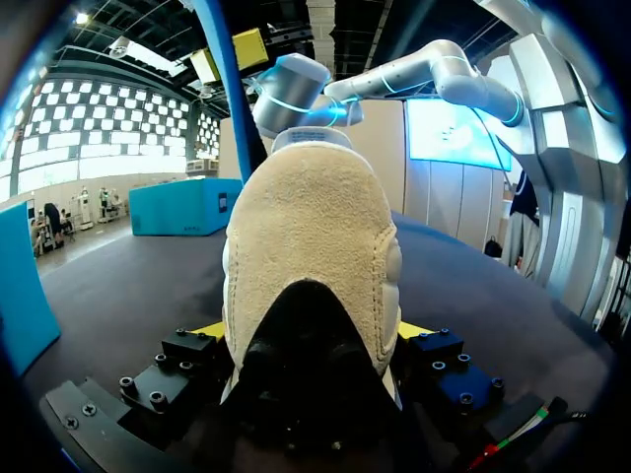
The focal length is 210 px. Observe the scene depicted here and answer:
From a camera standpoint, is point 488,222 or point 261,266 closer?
point 261,266

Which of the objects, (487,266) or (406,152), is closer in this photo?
(487,266)

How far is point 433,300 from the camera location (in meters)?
0.203

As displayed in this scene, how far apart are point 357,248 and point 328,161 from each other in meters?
0.037

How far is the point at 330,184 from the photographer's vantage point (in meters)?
0.080

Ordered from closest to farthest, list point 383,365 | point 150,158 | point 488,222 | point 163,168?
point 383,365
point 488,222
point 150,158
point 163,168

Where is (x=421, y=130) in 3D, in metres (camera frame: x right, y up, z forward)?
(1.044, 1.077, 1.625)

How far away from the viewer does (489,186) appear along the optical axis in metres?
1.904

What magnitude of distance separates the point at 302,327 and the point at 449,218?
2685 millimetres

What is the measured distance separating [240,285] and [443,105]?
2.240m

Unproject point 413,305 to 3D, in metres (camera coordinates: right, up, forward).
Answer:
(0.105, -0.068, 0.195)

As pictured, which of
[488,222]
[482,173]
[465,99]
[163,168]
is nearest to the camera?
[465,99]

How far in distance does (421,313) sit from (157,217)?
0.609 metres

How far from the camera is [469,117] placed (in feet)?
4.076

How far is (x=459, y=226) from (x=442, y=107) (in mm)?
1454

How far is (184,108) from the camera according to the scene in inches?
207.04

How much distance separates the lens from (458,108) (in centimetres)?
128.8

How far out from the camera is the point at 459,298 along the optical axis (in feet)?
0.654

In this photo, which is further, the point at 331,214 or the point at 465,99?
the point at 465,99

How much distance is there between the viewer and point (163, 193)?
427 mm

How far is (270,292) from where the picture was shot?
0.241 ft

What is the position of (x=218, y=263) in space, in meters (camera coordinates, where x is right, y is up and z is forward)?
(-0.150, -0.035, 0.303)

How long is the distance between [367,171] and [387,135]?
230.4 cm
